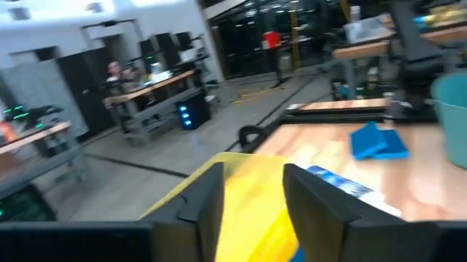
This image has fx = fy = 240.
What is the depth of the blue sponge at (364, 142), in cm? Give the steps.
Real size ≈ 7.3 cm
Endpoints: (352, 151), (381, 132)
Size in pixels = √((381 − 352)² + (151 − 132)²) = 35 px
Depth = focal length × real size ÷ size in pixels = 240 × 7.3 ÷ 35 = 50.1 cm
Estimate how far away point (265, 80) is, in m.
5.272
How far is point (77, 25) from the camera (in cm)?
414.6
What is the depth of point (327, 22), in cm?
391.5
